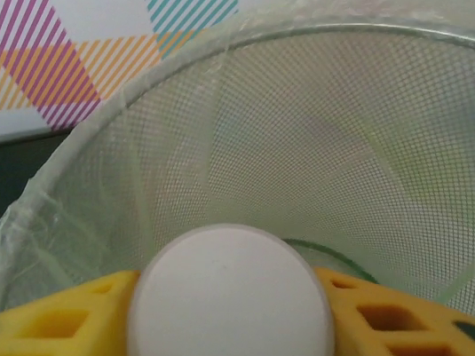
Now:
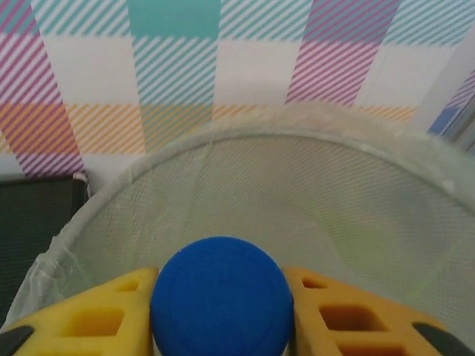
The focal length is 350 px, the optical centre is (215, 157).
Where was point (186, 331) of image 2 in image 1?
moved
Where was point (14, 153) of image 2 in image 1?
[35, 105]
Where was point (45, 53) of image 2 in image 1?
out of view
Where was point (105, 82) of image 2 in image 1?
[111, 10]
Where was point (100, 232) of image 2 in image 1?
[93, 171]
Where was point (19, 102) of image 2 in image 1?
[25, 47]
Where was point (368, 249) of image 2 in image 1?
[444, 176]
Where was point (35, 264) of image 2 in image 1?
[5, 214]
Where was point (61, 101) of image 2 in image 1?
[69, 41]
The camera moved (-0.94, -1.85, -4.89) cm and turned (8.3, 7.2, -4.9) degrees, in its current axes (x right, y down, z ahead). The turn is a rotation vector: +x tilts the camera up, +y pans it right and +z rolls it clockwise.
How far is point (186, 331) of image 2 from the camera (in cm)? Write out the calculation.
Match in image 1: it moved, so can't triangulate
Estimated depth ≈ 6.6 cm
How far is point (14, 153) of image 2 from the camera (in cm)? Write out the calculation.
Match in image 1: (35, 105)
Lens distortion: small
With the camera's turn undone = (35, 105) rotated by (-8.3, -7.2, 4.9) degrees = (-18, 136)
Shift in x = -18 − 14 = -32 px
Pixels from centre = -18 − 215 = -233 px
Depth = (focal length × move right − pixels from centre × move ahead) ÷ shift = (350 × (-0.94) − (-233) × (-4.89)) ÷ (-32) = (-329 − 1139.37) ÷ (-32) = -1468.37 ÷ (-32) = 45.9 cm
